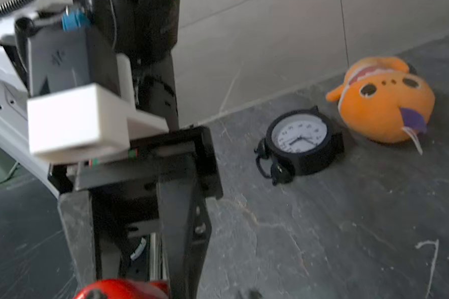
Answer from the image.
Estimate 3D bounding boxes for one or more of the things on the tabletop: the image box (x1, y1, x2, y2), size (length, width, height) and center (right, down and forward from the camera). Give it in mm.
- orange plush toy: [326, 57, 435, 152], [199, 115, 92], [260, -90, 554] mm
- black alarm clock: [254, 106, 344, 185], [129, 93, 39], [114, -9, 574] mm

